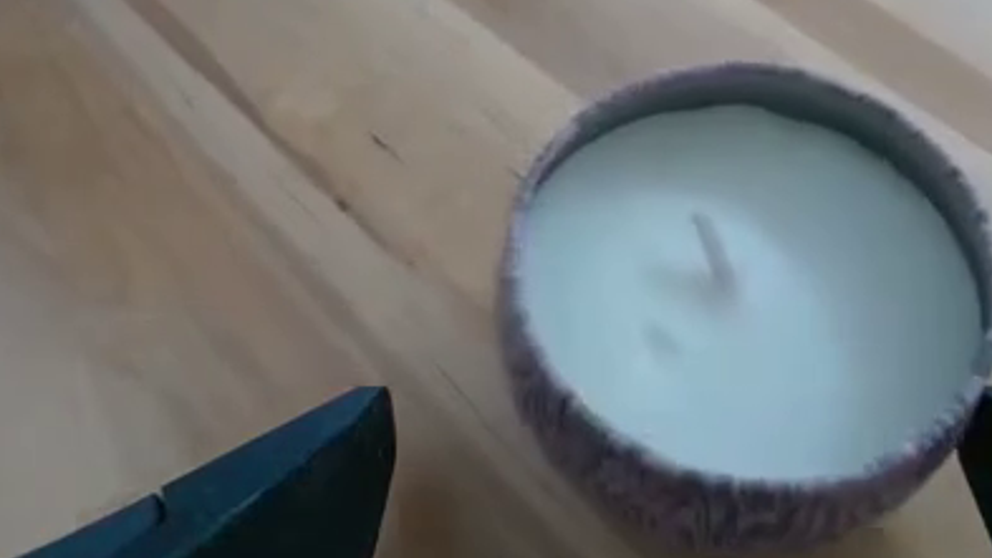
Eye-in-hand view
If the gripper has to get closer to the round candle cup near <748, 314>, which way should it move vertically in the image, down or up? up
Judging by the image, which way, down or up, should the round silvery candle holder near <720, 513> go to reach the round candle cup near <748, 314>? up
